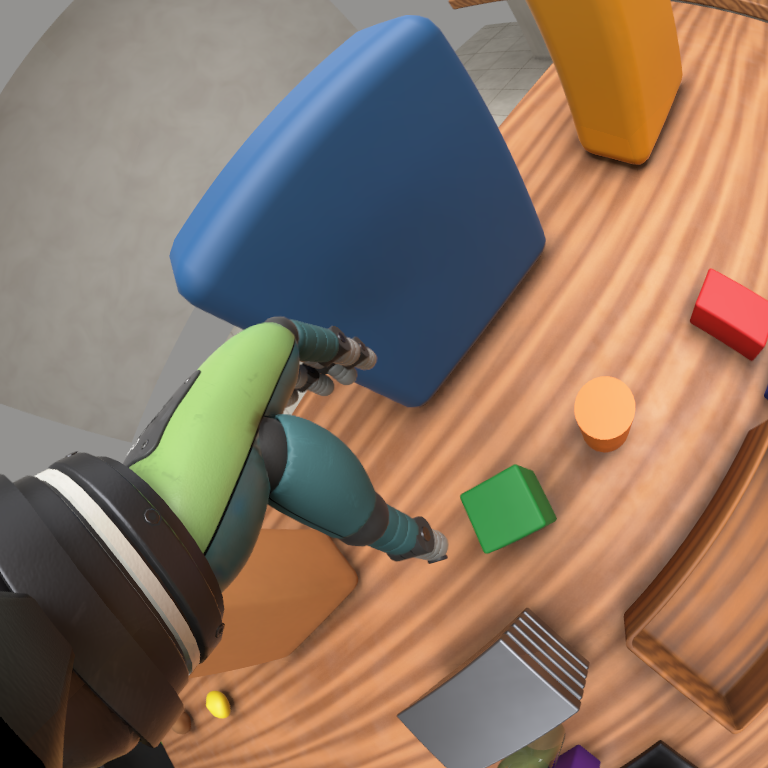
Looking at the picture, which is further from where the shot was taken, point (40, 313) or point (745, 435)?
point (40, 313)

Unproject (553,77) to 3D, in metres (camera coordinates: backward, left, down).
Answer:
(-0.553, -0.391, -0.707)

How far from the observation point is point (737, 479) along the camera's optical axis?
216 millimetres

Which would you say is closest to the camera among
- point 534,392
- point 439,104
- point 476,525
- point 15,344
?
point 439,104

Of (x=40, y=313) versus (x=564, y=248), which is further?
(x=40, y=313)

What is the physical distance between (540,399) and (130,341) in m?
3.897

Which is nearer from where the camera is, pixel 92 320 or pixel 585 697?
pixel 585 697

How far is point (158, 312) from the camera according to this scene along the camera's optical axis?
3145 mm

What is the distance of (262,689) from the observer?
0.520m

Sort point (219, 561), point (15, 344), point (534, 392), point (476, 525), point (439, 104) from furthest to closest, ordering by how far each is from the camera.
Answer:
1. point (15, 344)
2. point (534, 392)
3. point (476, 525)
4. point (439, 104)
5. point (219, 561)

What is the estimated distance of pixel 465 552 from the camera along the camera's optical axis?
41.7 centimetres

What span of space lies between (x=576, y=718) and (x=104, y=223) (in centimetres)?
393.0

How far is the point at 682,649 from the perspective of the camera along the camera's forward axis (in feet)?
0.714

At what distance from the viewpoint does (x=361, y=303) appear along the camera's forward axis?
32.9 cm

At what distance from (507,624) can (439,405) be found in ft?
1.021

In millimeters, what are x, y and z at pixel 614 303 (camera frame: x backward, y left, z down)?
(-395, -299, -104)

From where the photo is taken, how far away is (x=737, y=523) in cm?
23.2

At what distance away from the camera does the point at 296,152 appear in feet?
0.705

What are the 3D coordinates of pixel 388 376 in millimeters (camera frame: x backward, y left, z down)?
(-412, -5, -9)

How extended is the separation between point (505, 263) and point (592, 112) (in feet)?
0.970

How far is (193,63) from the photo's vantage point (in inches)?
78.45

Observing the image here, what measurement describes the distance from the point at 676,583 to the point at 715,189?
1.765 ft

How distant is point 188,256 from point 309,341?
0.156m
